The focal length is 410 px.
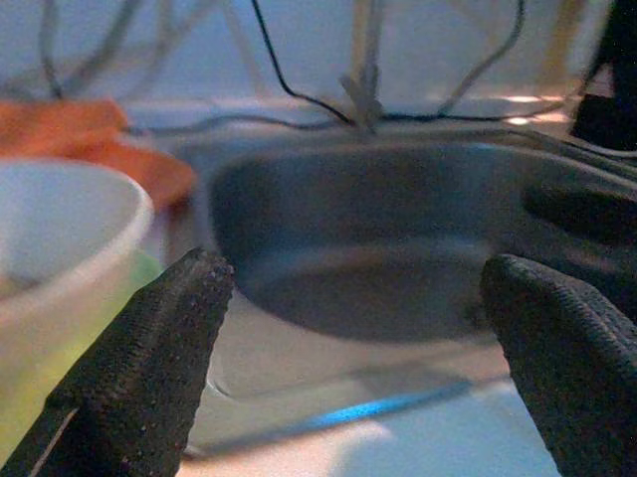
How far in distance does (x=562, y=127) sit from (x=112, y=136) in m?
0.61

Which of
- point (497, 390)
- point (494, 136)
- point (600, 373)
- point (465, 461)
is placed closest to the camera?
point (600, 373)

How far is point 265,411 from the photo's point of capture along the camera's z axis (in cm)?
16.7

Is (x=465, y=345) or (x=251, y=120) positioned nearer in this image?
(x=465, y=345)

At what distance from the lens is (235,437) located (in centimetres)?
15.6

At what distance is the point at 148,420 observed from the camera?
6.3 centimetres

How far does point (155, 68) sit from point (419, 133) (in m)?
0.36

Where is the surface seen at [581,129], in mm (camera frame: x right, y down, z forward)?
(372, -158, 573)

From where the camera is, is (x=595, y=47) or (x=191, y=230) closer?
(x=191, y=230)

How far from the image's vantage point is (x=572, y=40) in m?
0.61

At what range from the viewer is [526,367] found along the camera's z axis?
0.08 metres

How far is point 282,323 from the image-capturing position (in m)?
0.22

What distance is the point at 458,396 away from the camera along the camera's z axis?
180 millimetres

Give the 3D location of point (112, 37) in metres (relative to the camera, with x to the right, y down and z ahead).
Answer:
(-0.232, -0.224, 0.440)

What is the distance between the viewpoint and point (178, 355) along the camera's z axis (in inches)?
2.83

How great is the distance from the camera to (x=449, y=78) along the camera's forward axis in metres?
0.61

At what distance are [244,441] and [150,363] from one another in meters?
0.11

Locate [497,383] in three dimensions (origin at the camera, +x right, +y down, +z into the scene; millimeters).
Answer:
(81, 67, 186)

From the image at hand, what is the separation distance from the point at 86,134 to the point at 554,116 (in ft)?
2.21

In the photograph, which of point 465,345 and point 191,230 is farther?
point 191,230

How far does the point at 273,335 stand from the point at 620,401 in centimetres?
16.6

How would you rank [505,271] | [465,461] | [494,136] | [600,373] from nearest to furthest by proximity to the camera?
[600,373] < [505,271] < [465,461] < [494,136]

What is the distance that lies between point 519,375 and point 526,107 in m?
0.71
